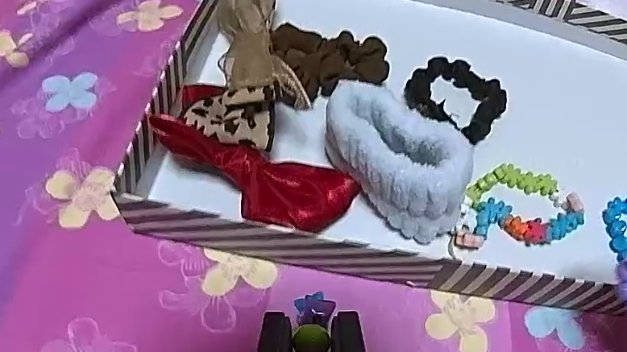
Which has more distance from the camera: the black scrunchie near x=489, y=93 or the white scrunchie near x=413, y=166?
The black scrunchie
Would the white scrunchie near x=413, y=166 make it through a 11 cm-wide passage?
Yes
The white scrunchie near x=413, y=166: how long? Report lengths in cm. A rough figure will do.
About 7 cm
